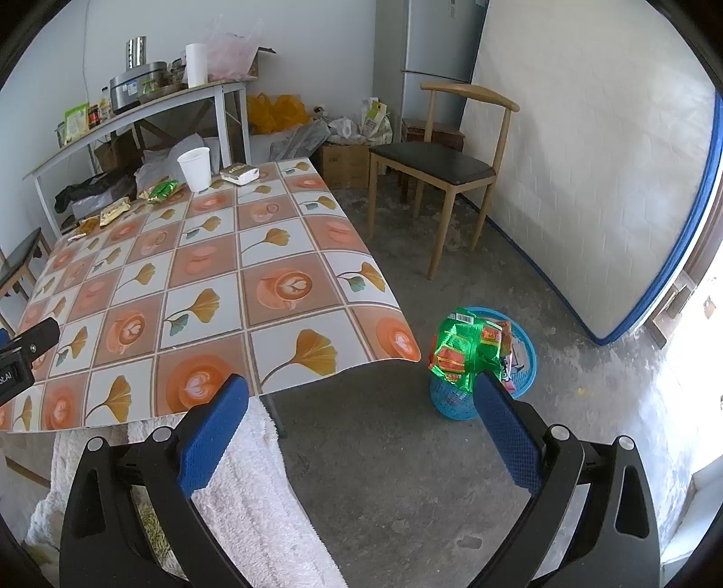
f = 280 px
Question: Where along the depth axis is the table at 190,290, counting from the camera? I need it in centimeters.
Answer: approximately 28.2 centimeters

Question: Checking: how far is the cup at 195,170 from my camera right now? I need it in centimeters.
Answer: approximately 46.0 centimeters

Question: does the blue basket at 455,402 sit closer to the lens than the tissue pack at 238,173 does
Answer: no

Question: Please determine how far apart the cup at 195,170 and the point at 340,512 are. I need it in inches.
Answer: approximately 31.8 inches

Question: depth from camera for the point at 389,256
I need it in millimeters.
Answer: approximately 1149 millimeters

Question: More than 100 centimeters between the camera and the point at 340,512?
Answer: no

